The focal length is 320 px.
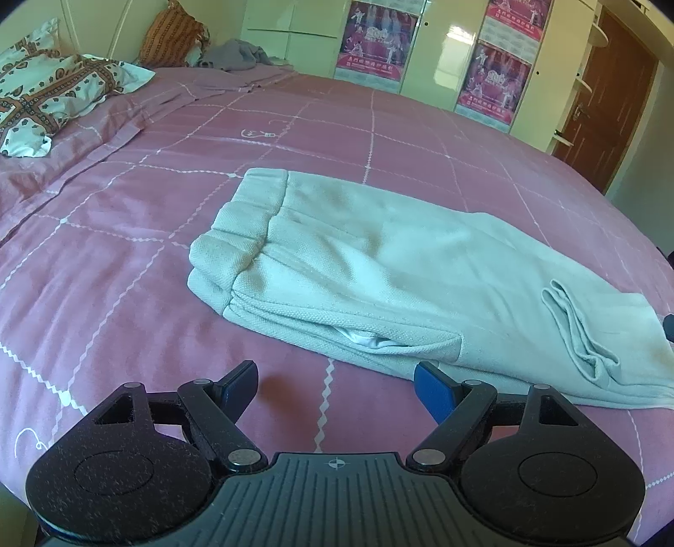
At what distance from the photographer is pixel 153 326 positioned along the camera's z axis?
17.3cm

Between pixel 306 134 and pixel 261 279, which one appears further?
pixel 306 134

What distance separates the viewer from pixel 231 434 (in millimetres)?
70

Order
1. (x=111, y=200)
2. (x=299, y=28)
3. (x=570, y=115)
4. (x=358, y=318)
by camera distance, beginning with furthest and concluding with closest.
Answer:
1. (x=570, y=115)
2. (x=299, y=28)
3. (x=111, y=200)
4. (x=358, y=318)

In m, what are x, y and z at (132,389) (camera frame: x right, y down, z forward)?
(-0.064, 0.032, 0.082)

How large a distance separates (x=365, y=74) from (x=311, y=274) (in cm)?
187.0

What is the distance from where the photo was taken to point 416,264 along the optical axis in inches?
10.71

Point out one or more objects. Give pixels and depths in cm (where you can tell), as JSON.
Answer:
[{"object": "pink bedspread", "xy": [126, 261], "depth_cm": 20.8}, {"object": "grey garment", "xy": [237, 55], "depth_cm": 89.4}, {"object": "patterned pillow", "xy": [46, 97]}, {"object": "orange cushion", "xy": [168, 40], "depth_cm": 64.5}, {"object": "brown door", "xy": [607, 97]}]

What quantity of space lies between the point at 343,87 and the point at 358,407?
3.934 ft

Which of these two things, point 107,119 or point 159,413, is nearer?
point 159,413

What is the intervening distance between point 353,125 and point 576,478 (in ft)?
2.119

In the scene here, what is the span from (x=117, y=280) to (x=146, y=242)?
48mm

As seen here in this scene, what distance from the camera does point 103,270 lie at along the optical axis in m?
0.197

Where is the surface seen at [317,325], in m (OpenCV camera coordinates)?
(-0.010, 0.021, 0.182)

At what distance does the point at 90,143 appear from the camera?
0.329 m

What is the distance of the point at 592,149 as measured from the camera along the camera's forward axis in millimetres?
1989

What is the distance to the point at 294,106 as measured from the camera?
60.4cm

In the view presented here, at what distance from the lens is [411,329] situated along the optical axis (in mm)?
182
